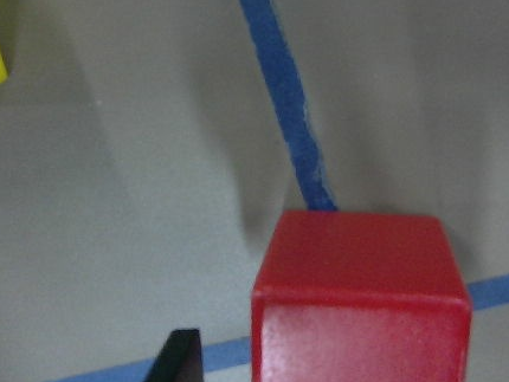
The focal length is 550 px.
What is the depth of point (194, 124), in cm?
16.4
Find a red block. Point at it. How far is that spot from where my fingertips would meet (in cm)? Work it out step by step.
Where the fingertips would meet: at (364, 337), depth ≈ 16.0 cm
Red block: at (362, 308), depth ≈ 12.1 cm
Ahead = object depth − fingertip depth = 12.1 − 16.0 = -3.9 cm
Right of the fingertips ≈ -0.3 cm
Down from the fingertips ≈ -2.0 cm
Total distance = √(ahead² + right² + down²) = √((-3.9)² + (-0.3)² + (-2.0)²) = 4.4 cm
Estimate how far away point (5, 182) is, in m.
0.173
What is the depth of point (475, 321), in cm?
17.5
